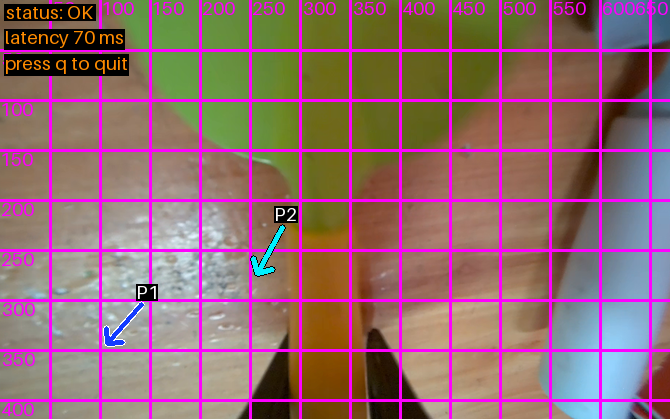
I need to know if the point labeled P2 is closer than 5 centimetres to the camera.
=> no
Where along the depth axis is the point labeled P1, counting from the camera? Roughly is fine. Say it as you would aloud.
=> eight centimetres
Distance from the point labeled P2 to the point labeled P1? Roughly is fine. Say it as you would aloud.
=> six centimetres
